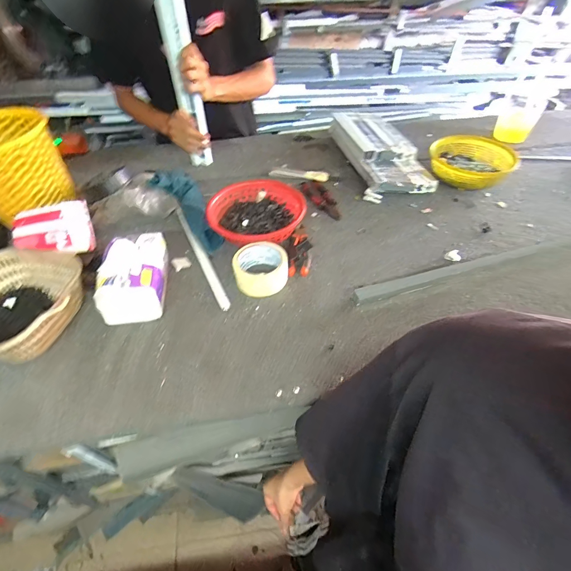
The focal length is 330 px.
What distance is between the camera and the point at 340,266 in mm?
659

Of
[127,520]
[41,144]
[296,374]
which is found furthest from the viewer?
[127,520]

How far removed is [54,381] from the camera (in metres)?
0.510

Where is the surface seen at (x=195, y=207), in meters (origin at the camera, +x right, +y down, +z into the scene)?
(-0.205, -0.177, 0.761)

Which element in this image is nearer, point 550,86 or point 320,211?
point 320,211

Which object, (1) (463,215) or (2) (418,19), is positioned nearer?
(1) (463,215)

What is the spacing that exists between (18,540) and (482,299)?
1774mm

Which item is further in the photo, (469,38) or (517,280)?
(469,38)

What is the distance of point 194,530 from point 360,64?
2.688 meters

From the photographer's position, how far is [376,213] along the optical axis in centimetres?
78.1

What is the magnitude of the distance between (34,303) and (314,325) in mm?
515

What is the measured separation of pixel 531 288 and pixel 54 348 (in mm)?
832

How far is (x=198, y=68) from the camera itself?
800 millimetres

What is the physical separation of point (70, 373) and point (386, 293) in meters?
0.533

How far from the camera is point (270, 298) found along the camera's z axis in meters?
0.606

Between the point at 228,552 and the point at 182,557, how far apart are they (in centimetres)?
18.1

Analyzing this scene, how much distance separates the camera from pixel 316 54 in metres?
2.166

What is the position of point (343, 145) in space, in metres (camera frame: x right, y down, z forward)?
(0.169, -0.406, 0.967)

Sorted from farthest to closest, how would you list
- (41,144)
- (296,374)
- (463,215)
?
1. (463,215)
2. (41,144)
3. (296,374)

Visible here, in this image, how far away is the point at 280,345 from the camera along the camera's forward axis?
0.542 metres

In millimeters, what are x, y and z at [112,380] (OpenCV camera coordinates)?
(-267, 146, 514)

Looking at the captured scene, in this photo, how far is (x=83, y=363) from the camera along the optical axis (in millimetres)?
528

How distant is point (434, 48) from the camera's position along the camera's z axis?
2.120 m
